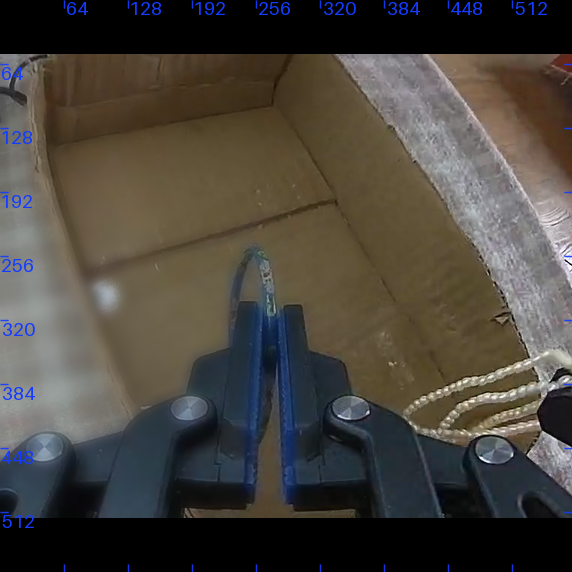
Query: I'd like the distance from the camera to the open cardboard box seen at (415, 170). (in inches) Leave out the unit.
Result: 9.1
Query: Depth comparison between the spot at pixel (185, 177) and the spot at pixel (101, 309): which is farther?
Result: spot at pixel (185, 177)
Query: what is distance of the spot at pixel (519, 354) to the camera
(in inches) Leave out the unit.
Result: 8.3
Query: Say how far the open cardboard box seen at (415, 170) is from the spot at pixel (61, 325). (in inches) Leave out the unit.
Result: 7.6
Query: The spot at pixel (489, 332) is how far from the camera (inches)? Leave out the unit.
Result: 8.8
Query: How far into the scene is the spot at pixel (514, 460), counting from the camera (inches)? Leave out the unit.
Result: 2.7
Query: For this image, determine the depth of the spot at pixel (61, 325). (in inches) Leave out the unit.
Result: 7.8
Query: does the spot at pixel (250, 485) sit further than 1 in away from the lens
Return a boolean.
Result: True
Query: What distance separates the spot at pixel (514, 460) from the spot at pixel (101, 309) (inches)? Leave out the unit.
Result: 7.2
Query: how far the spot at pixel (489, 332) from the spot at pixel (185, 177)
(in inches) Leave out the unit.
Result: 7.2
